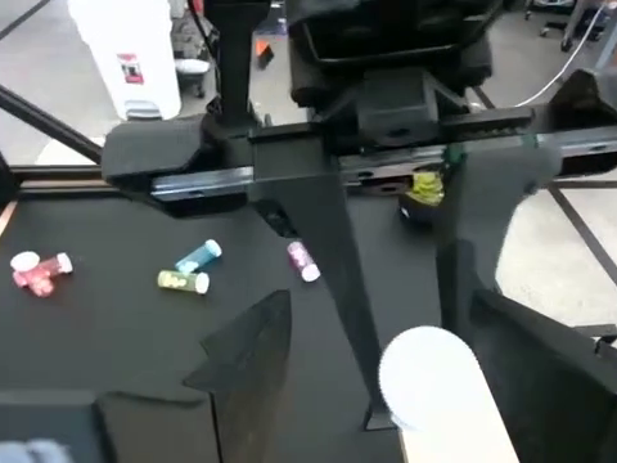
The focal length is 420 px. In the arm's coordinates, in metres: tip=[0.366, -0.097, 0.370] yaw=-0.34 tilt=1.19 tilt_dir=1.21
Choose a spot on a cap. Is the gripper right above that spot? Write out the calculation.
Cap: pixel (433, 376)
Where the gripper would land: (365, 370)
Error right in the image ≈ 0.014 m
Error up in the image ≈ -0.014 m
Image right, in the arm's axes = (cos(yaw), sin(yaw)) = (cos(-0.34), sin(-0.34)) = (0.943, -0.333)
Image up, in the arm's axes = (-sin(yaw), cos(yaw)) = (0.333, 0.943)
Move = error right * image right + error up * image up = 0.014 * (0.943, -0.333) + (-0.014) * (0.333, 0.943) = (0.009, -0.018) m
Target = tip + move = (0.366, -0.097) + (0.009, -0.018) = (0.375, -0.115) m
Length of the move = sqrt(0.009^2 + (-0.018)^2) = 0.02012 m
Lined up (within 0.02 m)? 0.02012 >= 0.02, so no
